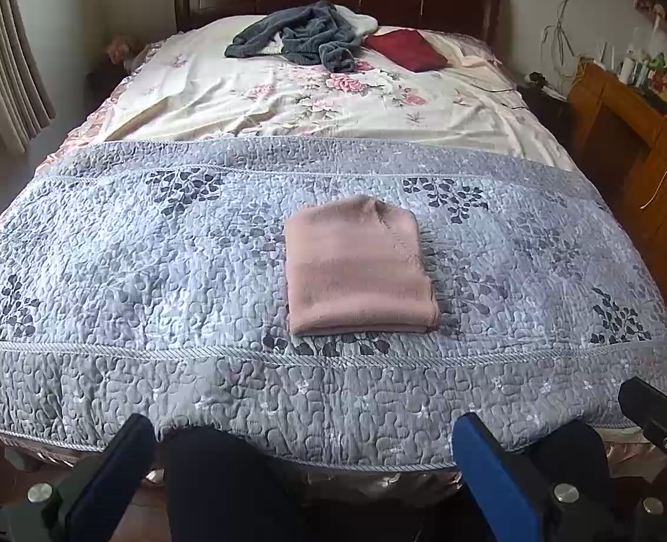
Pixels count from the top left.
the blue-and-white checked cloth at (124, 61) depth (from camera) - no blue-and-white checked cloth in this image
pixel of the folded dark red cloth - (406, 51)
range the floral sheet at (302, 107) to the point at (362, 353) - 850 mm
